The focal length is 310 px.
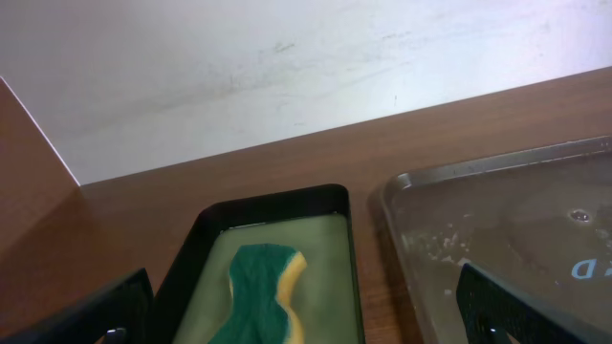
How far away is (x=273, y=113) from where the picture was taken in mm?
613

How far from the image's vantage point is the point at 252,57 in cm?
56.0

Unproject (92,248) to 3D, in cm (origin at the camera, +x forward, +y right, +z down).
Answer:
(45.4, -31.9, 11.2)

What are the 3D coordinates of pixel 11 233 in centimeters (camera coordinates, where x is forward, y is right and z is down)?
(53.6, -51.7, 10.6)

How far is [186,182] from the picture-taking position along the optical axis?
1.865 ft

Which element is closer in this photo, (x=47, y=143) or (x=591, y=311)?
(x=591, y=311)

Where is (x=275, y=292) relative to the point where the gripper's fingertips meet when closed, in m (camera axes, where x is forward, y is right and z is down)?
(0.174, -0.027, 0.071)

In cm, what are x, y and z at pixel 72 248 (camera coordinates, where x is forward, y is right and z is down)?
(46.8, -35.9, 11.6)

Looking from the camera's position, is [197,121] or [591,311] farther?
[197,121]

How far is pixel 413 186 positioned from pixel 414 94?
0.860ft

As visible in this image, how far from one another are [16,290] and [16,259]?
3.69 inches

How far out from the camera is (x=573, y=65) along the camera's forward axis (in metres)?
0.561

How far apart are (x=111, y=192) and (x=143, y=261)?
0.291 meters

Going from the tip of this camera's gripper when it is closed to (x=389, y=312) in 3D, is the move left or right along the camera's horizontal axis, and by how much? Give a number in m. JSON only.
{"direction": "right", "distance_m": 0.070}

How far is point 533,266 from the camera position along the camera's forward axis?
0.871ft

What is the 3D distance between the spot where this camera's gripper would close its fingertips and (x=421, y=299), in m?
0.206

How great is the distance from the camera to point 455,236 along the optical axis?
0.315 meters

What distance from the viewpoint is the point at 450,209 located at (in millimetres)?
349

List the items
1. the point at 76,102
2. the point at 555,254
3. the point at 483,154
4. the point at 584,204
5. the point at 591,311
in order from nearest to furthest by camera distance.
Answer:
1. the point at 591,311
2. the point at 555,254
3. the point at 584,204
4. the point at 483,154
5. the point at 76,102

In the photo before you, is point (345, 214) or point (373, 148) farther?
point (373, 148)

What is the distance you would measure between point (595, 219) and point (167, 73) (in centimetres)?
64.6

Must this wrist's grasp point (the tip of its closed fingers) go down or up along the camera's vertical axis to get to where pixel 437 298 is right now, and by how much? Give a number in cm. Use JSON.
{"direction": "down", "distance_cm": 7.3}

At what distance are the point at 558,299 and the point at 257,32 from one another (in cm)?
53.6

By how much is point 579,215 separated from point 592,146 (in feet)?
0.444

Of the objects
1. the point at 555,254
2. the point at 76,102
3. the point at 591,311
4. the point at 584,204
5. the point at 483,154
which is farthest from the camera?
the point at 76,102

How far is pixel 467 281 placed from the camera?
0.091 metres

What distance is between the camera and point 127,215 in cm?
51.8
